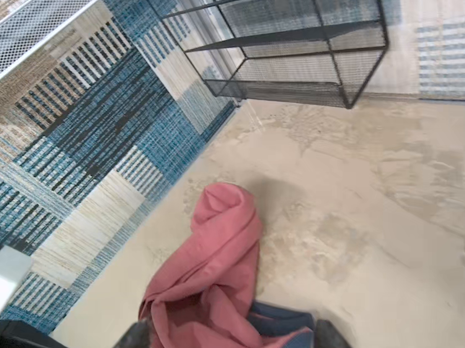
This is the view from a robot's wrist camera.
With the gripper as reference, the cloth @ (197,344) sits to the left.
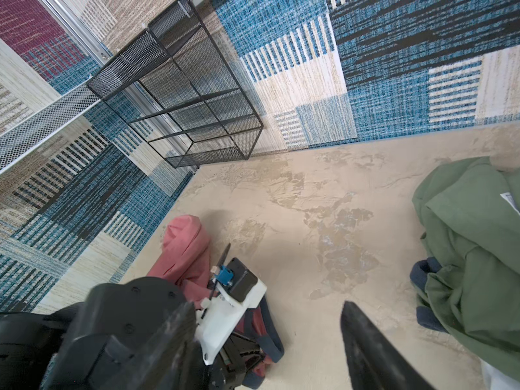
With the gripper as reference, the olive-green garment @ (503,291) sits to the right.
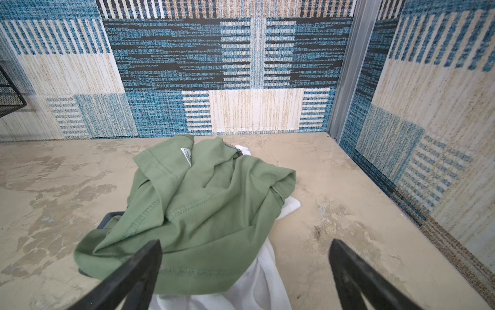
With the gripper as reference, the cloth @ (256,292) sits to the right.
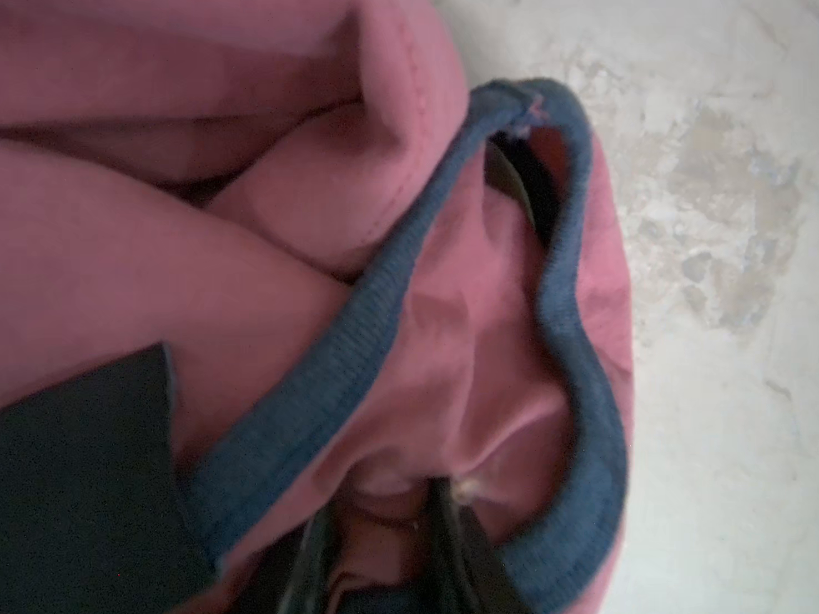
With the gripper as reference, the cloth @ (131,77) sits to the left.
